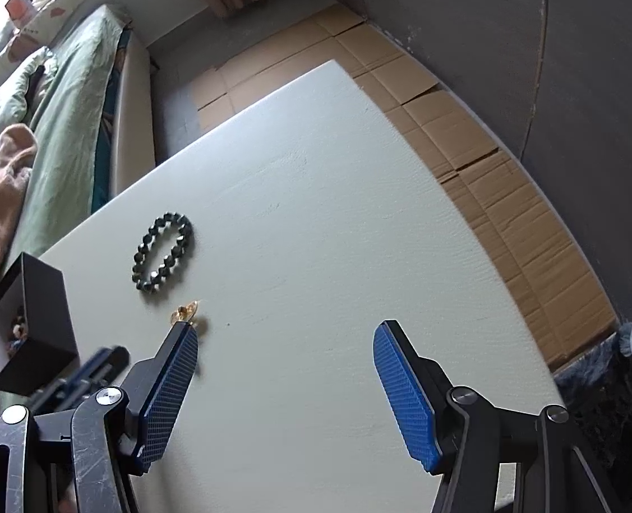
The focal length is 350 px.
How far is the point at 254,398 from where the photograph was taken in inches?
7.76

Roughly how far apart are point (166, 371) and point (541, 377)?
0.173 metres

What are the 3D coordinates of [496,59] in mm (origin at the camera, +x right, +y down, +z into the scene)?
(350, -361, 510)

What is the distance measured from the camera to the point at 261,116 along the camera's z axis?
28.8 centimetres

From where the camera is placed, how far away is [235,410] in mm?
198

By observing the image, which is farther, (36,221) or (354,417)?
(36,221)

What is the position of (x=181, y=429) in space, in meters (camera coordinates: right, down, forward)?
(-0.088, 0.120, 0.202)

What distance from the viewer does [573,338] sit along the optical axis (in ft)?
1.579

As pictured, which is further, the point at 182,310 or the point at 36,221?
the point at 36,221

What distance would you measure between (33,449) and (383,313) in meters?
0.175

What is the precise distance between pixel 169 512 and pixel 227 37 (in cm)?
157.0

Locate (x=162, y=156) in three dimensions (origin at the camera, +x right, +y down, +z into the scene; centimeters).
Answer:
(-50.7, -33.3, 103.4)

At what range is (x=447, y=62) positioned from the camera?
69.1 centimetres

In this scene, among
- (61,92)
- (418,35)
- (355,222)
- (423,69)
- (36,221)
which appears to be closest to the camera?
(355,222)

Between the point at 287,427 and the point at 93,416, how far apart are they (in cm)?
14.1

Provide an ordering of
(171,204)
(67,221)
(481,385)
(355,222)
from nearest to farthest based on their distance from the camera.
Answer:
(481,385), (355,222), (171,204), (67,221)

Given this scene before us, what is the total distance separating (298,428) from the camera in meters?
0.182

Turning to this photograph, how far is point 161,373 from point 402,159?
0.645 ft

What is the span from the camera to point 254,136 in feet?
0.922

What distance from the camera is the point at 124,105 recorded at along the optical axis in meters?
0.815

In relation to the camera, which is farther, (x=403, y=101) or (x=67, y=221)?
(x=403, y=101)

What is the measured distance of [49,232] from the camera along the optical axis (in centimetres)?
39.4
